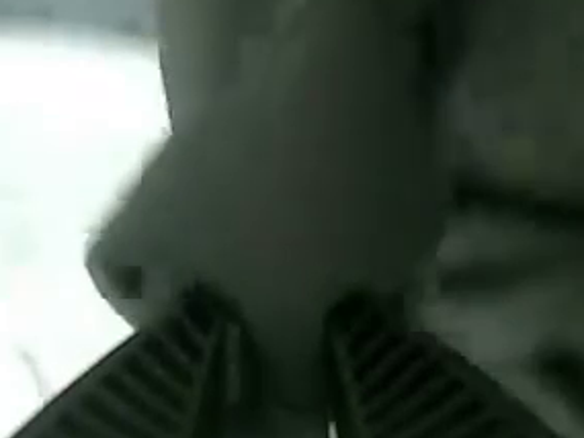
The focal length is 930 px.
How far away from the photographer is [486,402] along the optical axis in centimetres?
10.5

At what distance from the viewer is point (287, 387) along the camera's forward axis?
12.9cm

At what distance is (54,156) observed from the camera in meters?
0.230

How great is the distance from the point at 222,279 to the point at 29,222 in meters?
0.125

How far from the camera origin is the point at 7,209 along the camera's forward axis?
0.237 meters

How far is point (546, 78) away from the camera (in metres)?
0.199

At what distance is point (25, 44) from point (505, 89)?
115mm

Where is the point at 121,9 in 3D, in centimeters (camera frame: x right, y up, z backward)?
(-4.0, 5.0, -21.9)

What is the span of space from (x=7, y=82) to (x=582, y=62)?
0.445ft

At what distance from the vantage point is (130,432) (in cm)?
10.2

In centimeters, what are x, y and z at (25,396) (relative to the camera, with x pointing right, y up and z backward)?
(-6.9, -4.5, -25.1)

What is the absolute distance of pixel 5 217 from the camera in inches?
9.35

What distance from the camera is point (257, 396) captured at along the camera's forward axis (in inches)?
5.06

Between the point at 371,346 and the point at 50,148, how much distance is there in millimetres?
136

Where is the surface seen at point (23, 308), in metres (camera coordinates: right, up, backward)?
(-0.068, -0.022, -0.243)

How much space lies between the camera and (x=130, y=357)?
11.5 cm
